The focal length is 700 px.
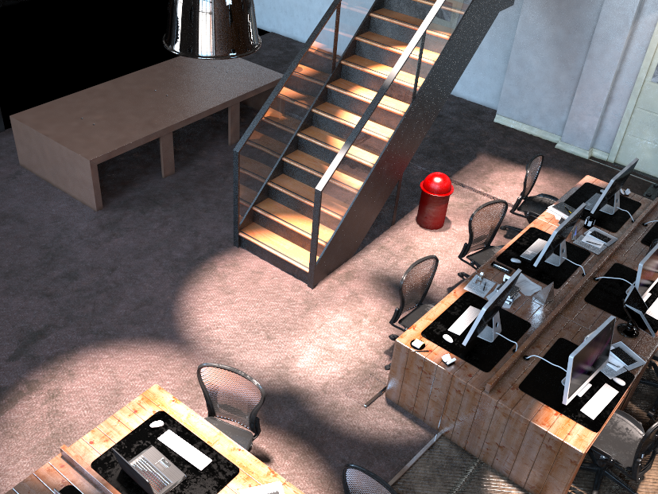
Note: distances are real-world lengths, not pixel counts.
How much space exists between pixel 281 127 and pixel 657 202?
4436mm

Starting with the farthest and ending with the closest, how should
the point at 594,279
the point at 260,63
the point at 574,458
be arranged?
the point at 260,63, the point at 594,279, the point at 574,458

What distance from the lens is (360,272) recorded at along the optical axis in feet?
26.7

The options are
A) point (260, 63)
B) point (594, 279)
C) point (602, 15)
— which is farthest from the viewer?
point (260, 63)

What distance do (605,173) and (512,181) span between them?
4.91ft

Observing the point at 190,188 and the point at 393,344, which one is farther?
the point at 190,188

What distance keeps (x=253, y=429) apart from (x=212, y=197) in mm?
4270

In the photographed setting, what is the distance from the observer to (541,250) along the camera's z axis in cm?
749

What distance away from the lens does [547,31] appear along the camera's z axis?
1052 centimetres

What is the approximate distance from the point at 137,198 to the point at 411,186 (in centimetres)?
368

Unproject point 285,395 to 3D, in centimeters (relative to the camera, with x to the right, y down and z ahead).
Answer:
(-40, 139, 653)

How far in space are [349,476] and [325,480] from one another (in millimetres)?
1101

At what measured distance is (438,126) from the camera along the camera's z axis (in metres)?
11.3

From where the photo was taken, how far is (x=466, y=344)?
607 cm

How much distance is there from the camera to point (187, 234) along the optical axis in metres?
8.48

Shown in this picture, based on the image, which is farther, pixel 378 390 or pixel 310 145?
pixel 310 145

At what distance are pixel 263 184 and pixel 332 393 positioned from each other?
2.81 metres

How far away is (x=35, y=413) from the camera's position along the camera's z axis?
6.12 meters

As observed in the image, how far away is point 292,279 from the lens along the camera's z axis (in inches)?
312

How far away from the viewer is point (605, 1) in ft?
31.9

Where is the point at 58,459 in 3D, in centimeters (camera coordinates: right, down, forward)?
(-193, 151, 492)

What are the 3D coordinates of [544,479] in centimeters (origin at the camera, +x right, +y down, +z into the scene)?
(174, 188, 576)

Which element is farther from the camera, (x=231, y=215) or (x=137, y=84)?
(x=137, y=84)
